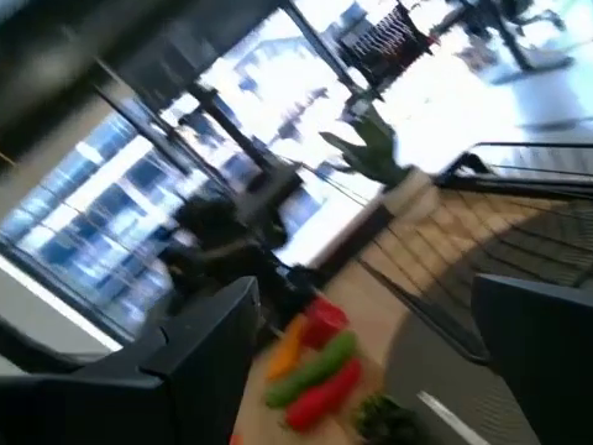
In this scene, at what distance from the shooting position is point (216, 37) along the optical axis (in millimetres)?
3165

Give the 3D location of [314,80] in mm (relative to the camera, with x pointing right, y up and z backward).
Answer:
(151, 1142, -3228)

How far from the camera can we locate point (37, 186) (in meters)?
3.177

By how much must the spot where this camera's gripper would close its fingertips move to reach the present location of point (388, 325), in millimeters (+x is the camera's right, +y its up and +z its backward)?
(113, -130, -458)

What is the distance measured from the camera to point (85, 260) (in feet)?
10.838

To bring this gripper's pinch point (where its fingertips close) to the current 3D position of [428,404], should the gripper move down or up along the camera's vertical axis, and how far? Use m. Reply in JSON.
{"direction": "down", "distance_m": 0.177}

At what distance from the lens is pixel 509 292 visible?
85mm

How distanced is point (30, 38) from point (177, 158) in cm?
127.2

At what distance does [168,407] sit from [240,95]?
332.7 cm

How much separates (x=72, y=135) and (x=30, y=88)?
408 mm

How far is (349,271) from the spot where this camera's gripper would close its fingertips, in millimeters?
685

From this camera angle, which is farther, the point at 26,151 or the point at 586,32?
the point at 26,151

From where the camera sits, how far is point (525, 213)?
1.738 feet

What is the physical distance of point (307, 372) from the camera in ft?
1.873

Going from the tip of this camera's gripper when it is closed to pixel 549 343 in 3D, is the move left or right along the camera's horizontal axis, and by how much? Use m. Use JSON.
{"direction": "right", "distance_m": 0.028}

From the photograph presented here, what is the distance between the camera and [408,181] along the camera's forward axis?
2.359 feet

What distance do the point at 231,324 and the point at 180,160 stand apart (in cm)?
330.5

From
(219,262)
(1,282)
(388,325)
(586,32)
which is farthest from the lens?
(1,282)

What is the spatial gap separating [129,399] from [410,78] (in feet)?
11.089

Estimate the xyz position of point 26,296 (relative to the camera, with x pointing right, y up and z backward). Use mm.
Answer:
(-1967, -539, -3078)

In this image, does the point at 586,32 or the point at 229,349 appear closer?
the point at 229,349

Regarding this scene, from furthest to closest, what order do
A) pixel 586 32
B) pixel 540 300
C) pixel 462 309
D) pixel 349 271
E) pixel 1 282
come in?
pixel 1 282, pixel 586 32, pixel 349 271, pixel 462 309, pixel 540 300

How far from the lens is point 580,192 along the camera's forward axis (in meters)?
0.475

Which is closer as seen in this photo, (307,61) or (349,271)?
(349,271)

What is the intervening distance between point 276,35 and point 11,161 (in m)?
2.193

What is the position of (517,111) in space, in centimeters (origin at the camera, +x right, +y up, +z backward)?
(154.2, 77.4, -266.4)

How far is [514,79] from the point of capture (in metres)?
3.089
